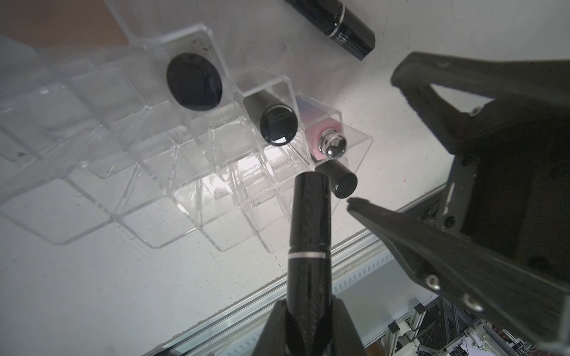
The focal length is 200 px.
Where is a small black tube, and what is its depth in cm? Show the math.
Position in the image: (309, 294)
Endpoints: (288, 263), (330, 263)
Size in pixels = 330 - 288 = 42 px
Actual size: about 1.9 cm
Depth = focal length * actual size / size in pixels = 200 * 1.9 / 42 = 9.0 cm
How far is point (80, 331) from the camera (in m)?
0.205
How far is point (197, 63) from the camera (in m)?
0.084
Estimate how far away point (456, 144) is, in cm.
13.2
